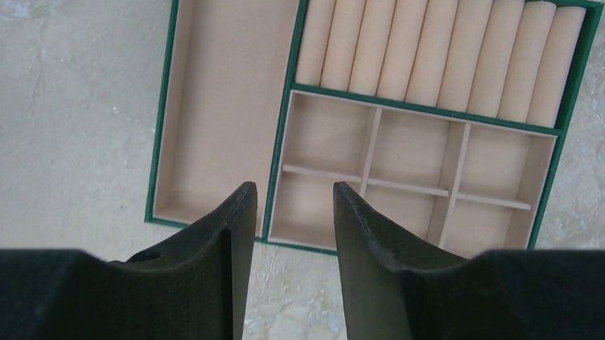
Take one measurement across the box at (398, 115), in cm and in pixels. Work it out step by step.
True span ≈ 21.3 cm
Endpoints: (164, 74), (562, 144)
Span in pixels = sqrt((562 - 164)^2 + (144 - 74)^2) = 404 px
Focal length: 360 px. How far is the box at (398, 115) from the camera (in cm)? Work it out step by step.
Distance = focal length * true span / span in pixels = 360 * 21.3 / 404 = 19.0 cm
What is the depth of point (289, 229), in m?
0.211
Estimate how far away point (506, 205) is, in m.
0.210
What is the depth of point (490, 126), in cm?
18.6
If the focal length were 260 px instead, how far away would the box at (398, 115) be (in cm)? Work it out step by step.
Distance = focal length * true span / span in pixels = 260 * 21.3 / 404 = 13.7 cm
